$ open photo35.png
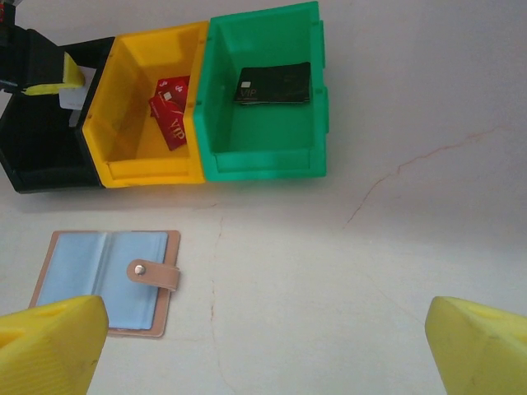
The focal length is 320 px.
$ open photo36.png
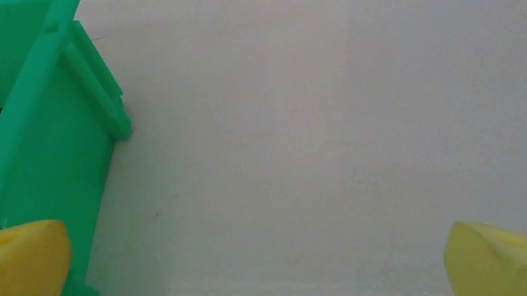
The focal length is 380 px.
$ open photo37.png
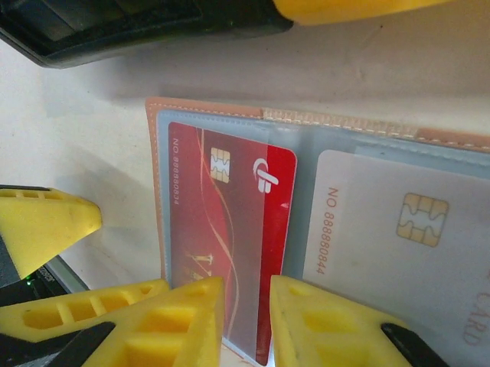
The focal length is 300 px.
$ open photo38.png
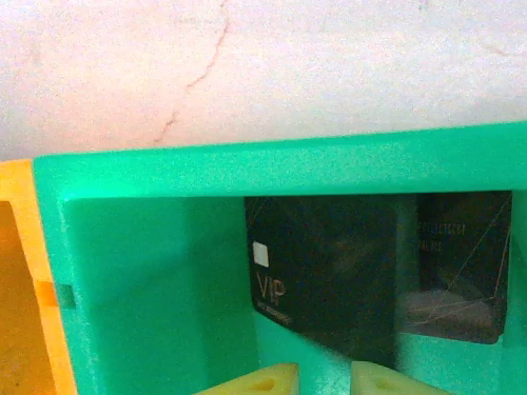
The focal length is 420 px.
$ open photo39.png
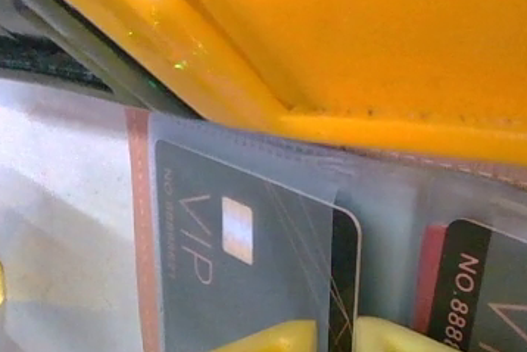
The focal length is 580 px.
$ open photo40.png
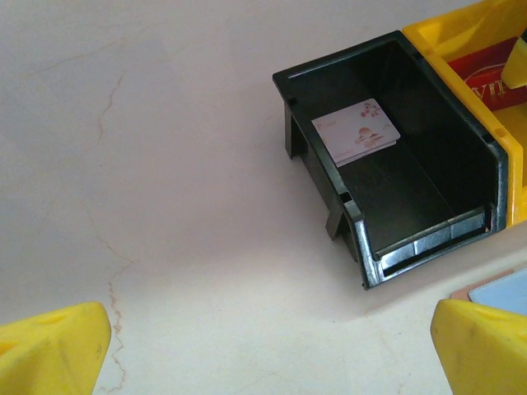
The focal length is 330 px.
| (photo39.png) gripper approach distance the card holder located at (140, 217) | 50 millimeters |
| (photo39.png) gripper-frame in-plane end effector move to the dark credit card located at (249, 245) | Left: 17 millimeters, then up: 2 millimeters |
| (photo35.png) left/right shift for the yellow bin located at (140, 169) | Left: 128 millimeters |
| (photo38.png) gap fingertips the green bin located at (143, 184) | 59 millimeters |
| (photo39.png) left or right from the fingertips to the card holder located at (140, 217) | Left |
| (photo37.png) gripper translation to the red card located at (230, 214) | Left: 6 millimeters, then up: 16 millimeters, then forward: 20 millimeters |
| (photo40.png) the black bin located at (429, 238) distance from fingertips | 185 millimeters |
